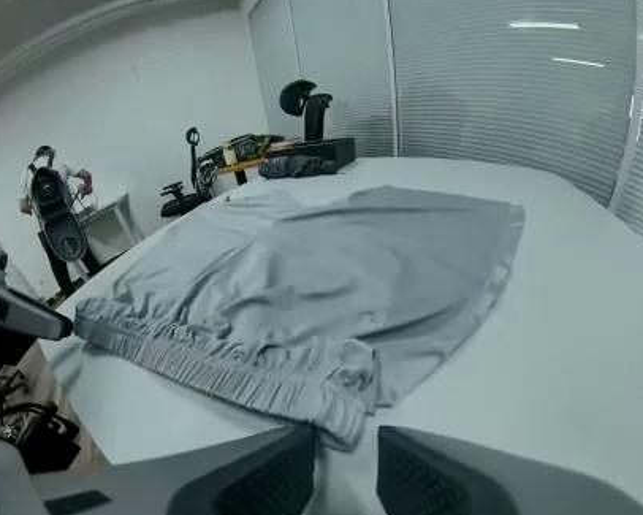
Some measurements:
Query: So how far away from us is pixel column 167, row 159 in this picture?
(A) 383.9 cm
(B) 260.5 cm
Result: (B) 260.5 cm
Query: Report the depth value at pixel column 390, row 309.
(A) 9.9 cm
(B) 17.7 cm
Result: (B) 17.7 cm
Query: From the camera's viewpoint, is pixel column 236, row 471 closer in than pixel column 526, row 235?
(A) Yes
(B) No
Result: (A) Yes
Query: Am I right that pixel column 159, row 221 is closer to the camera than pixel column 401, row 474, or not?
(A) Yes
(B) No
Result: (B) No
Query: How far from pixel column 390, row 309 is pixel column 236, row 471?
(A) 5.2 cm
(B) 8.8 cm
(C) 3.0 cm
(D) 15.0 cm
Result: (D) 15.0 cm
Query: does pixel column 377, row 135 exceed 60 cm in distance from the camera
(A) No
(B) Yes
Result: (B) Yes
